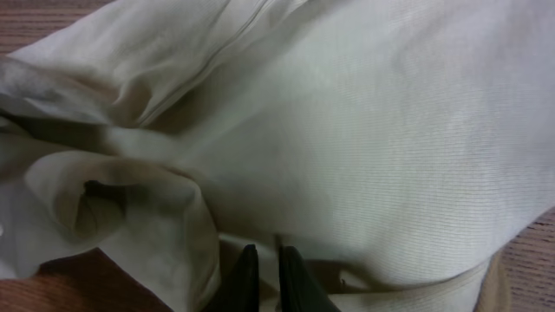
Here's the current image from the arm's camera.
Prompt: Estimate depth: the spot at pixel 301,259. Answer in meters. Number only.
Response: 0.079

Prompt: From where this photo was taken, how far away is the spot at pixel 414,35? Answer in meters. Number only.
Response: 0.094

Prompt: Could you estimate how far the spot at pixel 275,251 is from the camera? Answer in meters. Number only.
Response: 0.112

Prompt: The spot at pixel 301,259 to the spot at pixel 414,35, how far? Answer in meters. Number only.
Response: 0.081

Prompt: Need to know the nearer one: the spot at pixel 33,16 or the spot at pixel 180,22.
Response: spot at pixel 180,22

Prompt: Is the gap between the camera and the spot at pixel 217,179 smaller than 0.16 m? True or false?
Response: true

Prompt: How far off is the spot at pixel 277,104 from whoever took this picture? Answer in meters. Number only.
Response: 0.107

